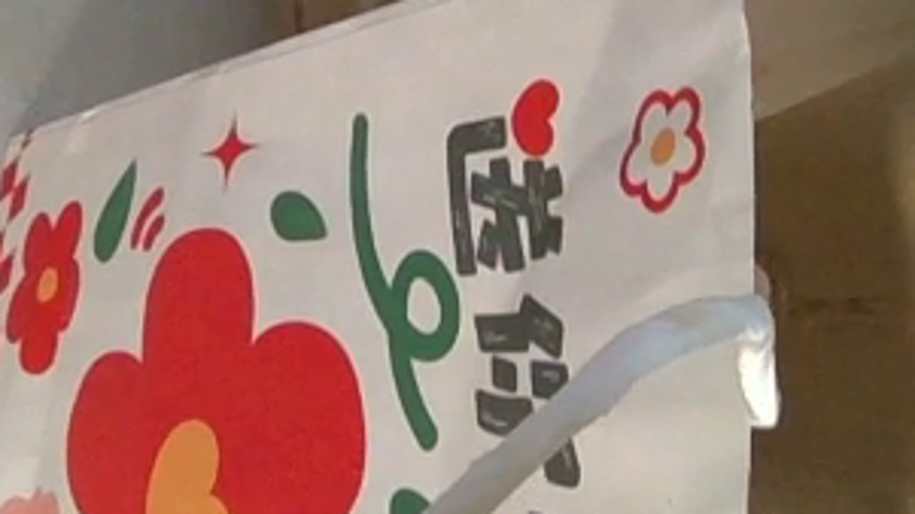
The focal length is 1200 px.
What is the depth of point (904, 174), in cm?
16.9
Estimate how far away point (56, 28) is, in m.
0.386
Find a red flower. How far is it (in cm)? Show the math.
Location: (47, 293)
Edge pixels: (27, 369), (65, 209)
Apparent size = √((65 - 27)² + (369 - 209)²) = 164 px
True size ≈ 4.4 cm
Depth = focal length · true size / apparent size = 1200 · 4.4 / 164 = 32.2 cm
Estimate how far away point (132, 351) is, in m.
0.279
